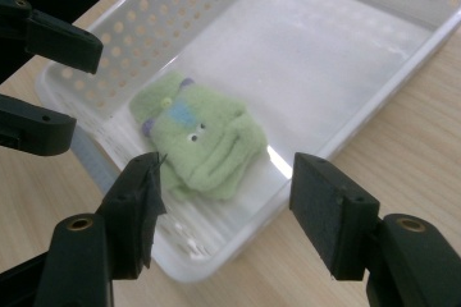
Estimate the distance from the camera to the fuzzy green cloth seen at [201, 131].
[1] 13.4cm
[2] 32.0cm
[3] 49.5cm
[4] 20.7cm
4
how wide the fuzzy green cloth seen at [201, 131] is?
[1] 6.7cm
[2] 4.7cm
1
